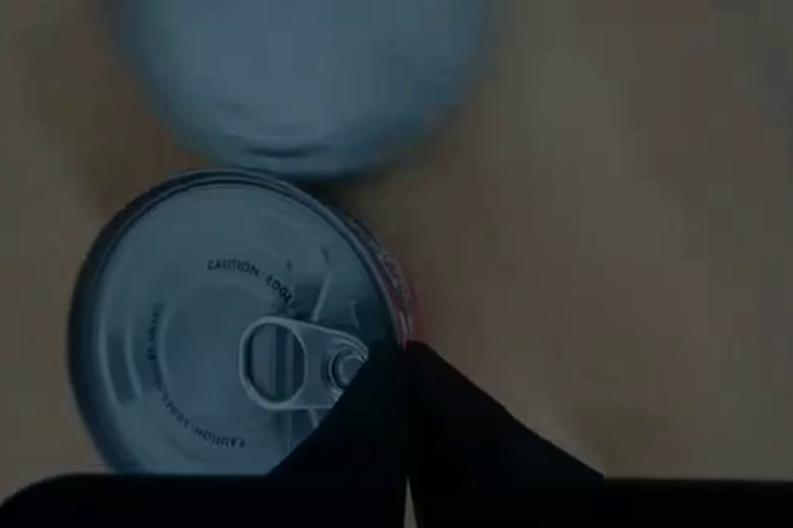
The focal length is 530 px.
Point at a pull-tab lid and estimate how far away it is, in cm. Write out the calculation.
Position in the image: (227, 266)
Endpoints: (102, 451), (318, 203)
Apparent span = sqrt((318 - 102)**2 + (451 - 203)**2) = 329 px
Actual span ~ 8.3 cm
Distance = focal length * actual span / apparent span = 530 * 8.3 / 329 = 13.4 cm
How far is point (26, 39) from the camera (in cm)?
15.9
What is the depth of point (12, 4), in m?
0.159
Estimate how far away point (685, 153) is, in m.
0.133
